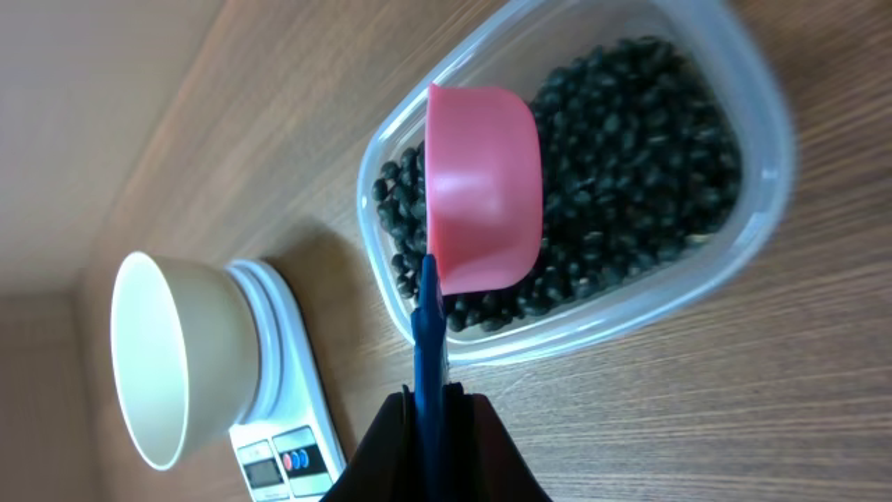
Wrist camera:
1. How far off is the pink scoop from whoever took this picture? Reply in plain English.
It's 12.9 cm away.
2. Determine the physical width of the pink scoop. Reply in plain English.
That'd be about 3.3 cm.
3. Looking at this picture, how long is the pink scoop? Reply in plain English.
Best guess, 6.1 cm.
